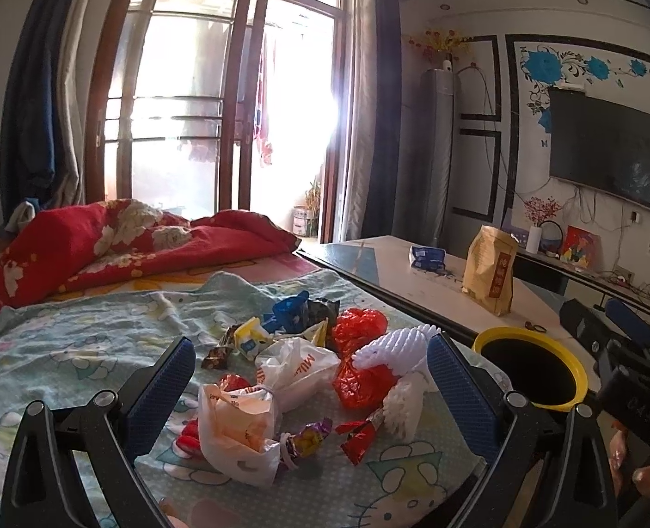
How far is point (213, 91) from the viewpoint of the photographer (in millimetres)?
1453

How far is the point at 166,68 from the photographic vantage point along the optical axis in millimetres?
1208

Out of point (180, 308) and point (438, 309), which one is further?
point (438, 309)

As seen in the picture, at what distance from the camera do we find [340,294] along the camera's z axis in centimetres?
52.2

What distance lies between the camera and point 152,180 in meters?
1.423

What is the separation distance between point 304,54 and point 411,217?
1832 mm

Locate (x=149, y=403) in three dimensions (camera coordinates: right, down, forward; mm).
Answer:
(-51, 41, 64)

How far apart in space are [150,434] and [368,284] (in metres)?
0.937

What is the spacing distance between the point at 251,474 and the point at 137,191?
1723mm

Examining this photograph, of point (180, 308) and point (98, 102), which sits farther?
point (98, 102)

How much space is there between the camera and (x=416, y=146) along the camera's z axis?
87.78 inches

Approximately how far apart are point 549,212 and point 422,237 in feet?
3.812

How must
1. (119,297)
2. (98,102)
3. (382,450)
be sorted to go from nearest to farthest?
(382,450) → (119,297) → (98,102)

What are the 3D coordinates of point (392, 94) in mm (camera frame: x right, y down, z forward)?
(547, -1328, 1917)

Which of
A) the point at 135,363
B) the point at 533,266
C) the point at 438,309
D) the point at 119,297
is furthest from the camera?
the point at 533,266

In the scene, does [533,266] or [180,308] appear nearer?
[180,308]

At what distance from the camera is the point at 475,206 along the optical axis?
2281 mm

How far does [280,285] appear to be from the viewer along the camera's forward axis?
0.514m

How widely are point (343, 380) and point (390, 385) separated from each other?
4.7 centimetres

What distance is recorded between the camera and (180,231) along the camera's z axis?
2.102 feet

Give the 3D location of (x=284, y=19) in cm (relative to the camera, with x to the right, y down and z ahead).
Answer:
(-32.5, -223.0, 185.9)

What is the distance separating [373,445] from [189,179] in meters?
1.765

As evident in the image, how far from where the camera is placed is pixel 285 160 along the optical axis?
8.629ft
